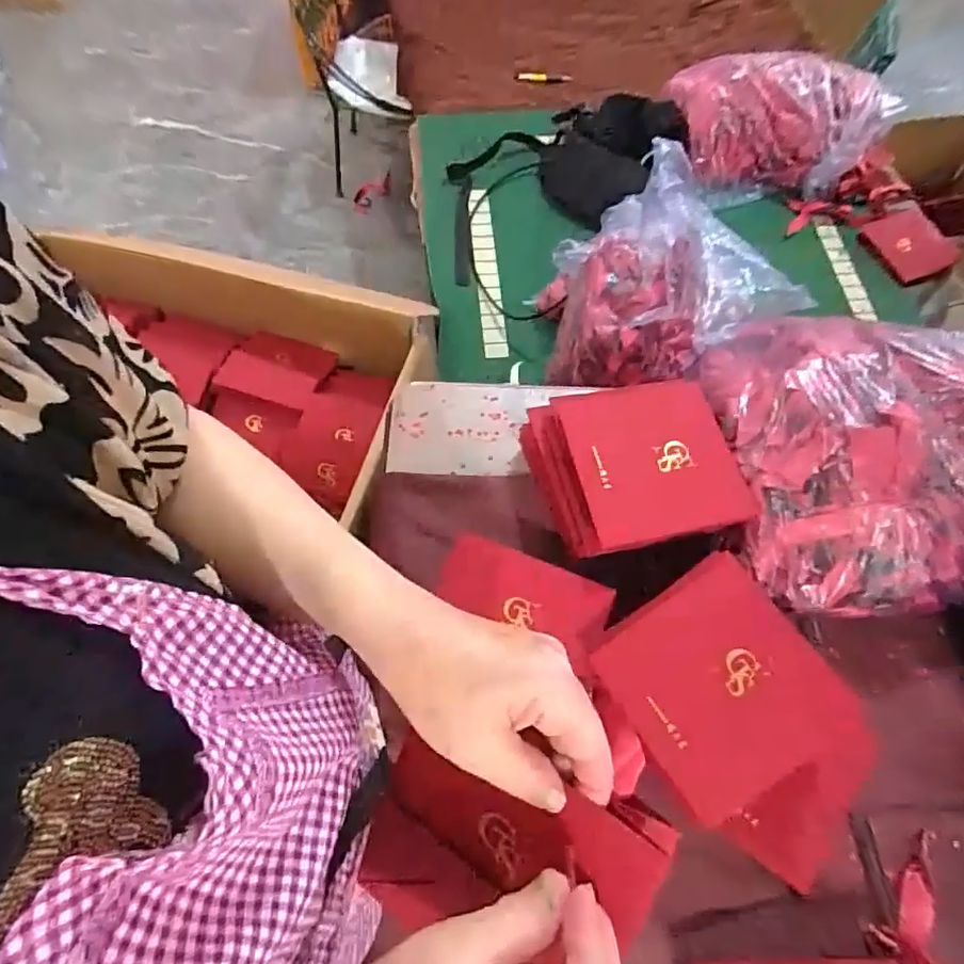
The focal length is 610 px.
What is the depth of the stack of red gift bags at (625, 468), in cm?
56.3
